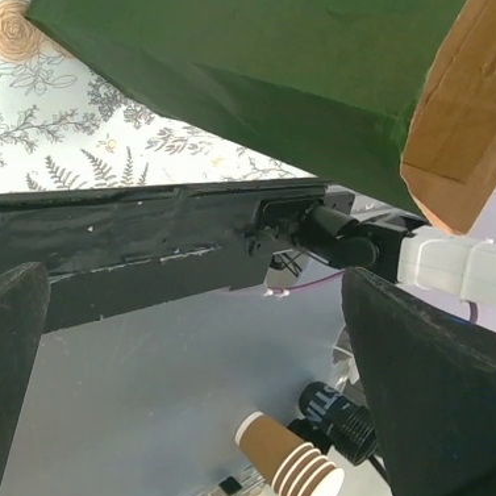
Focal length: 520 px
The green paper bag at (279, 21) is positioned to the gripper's right.
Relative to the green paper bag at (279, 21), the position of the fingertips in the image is lower.
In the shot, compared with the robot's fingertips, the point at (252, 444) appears lower.
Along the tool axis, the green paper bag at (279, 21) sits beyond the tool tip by 3.8in.
